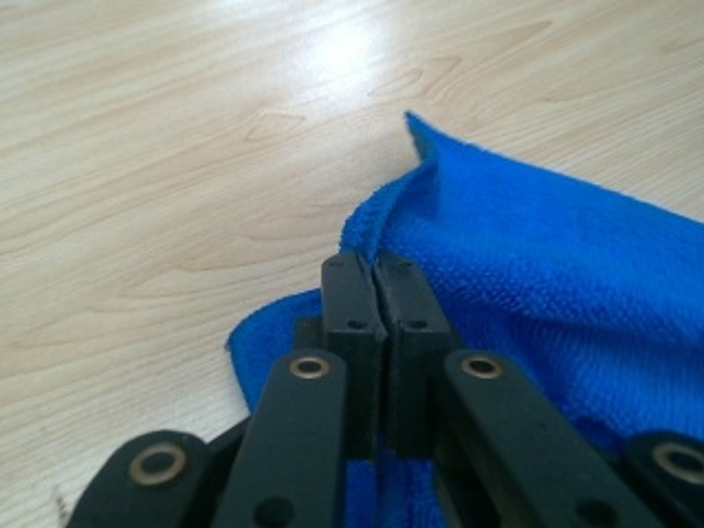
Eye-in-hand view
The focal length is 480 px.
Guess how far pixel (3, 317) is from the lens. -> Roughly 16.6 centimetres.
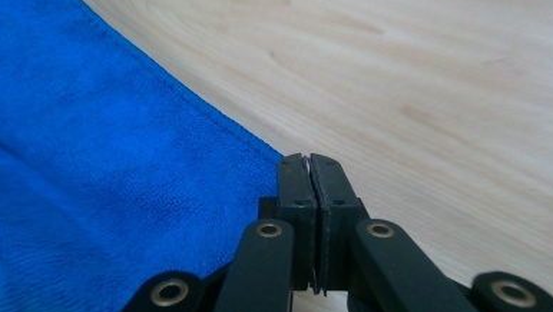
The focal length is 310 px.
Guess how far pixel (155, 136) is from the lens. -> Roughly 17.3 centimetres.
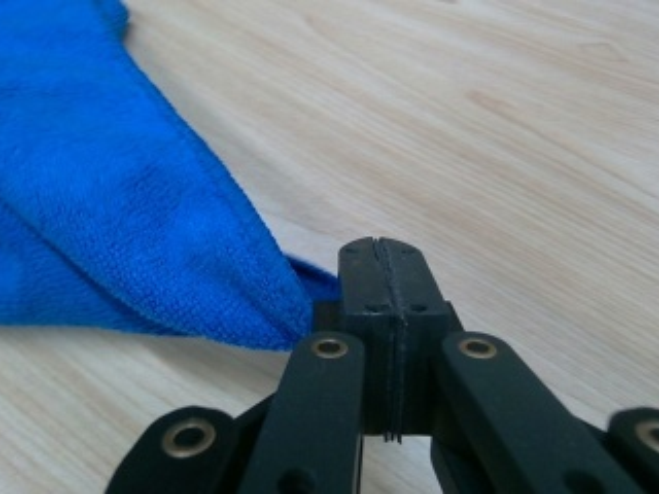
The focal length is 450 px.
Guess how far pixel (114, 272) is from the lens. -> Roughly 13.0 centimetres.
